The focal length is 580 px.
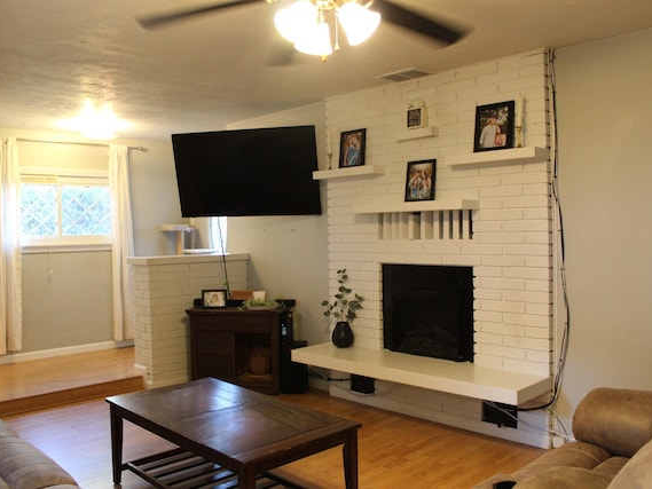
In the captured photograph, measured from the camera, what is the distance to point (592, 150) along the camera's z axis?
3.34m

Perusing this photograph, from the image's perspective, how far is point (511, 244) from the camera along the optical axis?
3588 mm

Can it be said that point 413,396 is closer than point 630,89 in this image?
No

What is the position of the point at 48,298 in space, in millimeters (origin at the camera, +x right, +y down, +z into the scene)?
(-2849, 554, 6001)

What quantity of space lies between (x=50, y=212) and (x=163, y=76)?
2.96 m

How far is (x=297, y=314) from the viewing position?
17.1 feet

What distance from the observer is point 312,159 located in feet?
15.5

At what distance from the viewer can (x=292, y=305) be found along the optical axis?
16.5 feet

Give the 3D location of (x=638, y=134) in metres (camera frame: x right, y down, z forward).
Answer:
(1.70, -0.60, 3.17)

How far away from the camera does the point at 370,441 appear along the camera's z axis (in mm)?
3700

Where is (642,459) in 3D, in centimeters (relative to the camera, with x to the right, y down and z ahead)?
(73, 50, 134)

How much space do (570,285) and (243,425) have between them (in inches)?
81.1

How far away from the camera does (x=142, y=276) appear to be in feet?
16.7

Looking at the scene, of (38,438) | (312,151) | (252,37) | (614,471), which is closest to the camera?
(614,471)

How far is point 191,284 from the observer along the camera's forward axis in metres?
5.28

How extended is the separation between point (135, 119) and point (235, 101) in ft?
4.08

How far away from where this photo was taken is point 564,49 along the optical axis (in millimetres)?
3412

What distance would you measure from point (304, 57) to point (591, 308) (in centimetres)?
223

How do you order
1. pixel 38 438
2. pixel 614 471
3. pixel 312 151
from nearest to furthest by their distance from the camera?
pixel 614 471 → pixel 38 438 → pixel 312 151

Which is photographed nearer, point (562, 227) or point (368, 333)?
point (562, 227)

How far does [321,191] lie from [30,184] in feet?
10.4

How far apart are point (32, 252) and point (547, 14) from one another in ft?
17.1

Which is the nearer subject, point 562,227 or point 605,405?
point 605,405
